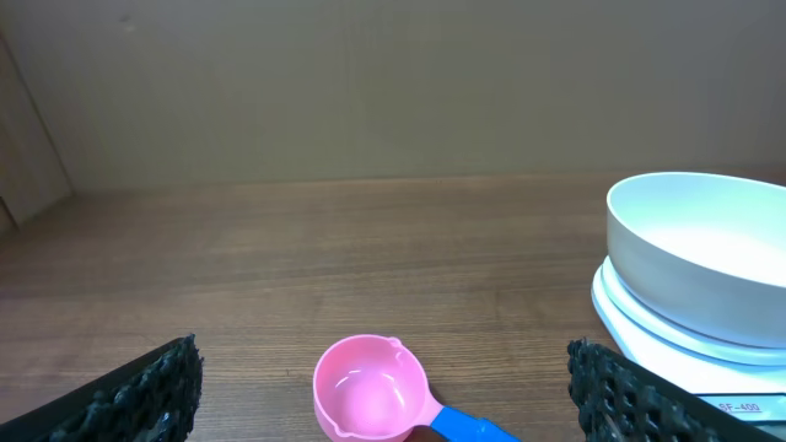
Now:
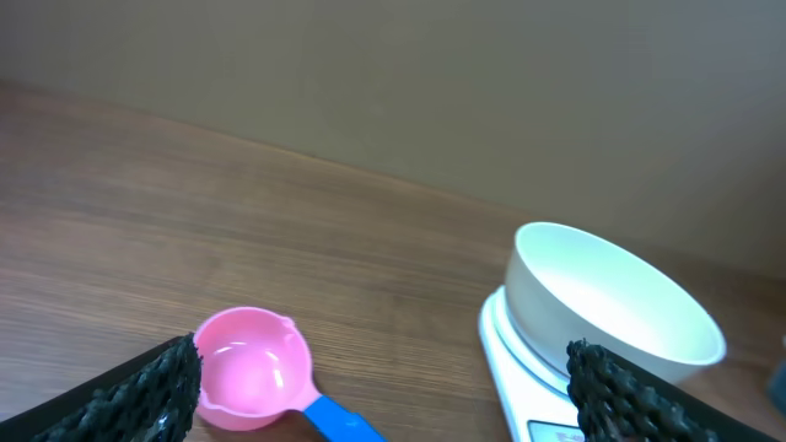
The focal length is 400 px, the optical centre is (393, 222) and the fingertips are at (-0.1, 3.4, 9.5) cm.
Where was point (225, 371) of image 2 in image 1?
[349, 399]
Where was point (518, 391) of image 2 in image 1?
[657, 363]
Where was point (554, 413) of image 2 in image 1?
[710, 382]
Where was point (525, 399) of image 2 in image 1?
[666, 371]
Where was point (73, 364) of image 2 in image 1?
[224, 415]
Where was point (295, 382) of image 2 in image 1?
[416, 398]
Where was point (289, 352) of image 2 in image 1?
[403, 371]
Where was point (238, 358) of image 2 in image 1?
[358, 385]
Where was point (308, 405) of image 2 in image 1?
[434, 419]
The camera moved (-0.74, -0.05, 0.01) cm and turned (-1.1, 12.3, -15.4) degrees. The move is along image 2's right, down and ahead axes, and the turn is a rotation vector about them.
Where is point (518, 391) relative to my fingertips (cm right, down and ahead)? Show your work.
In image 1: (657, 363)
Lens distortion: small, but the point shifts too little to triangulate reliably
Estimated depth ≈ 30.2 cm
Right of the camera ≈ 9.5 cm
Down from the camera ≈ 12.9 cm
From the fingertips = (right, down, depth) - fingertips = (9.5, 12.9, 30.2) - (-0.1, 3.4, 9.5) = (9.6, 9.5, 20.7) cm
Between the fingers? no
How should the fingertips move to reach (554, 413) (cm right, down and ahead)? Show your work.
In image 1: (710, 382)
Lens distortion: small, but the point shifts too little to triangulate reliably
Estimated depth ≈ 29.3 cm
Right of the camera ≈ 11.9 cm
Down from the camera ≈ 14.2 cm
From the fingertips = (right, down, depth) - fingertips = (11.9, 14.2, 29.3) - (-0.1, 3.4, 9.5) = (12.0, 10.8, 19.8) cm
Between the fingers? no
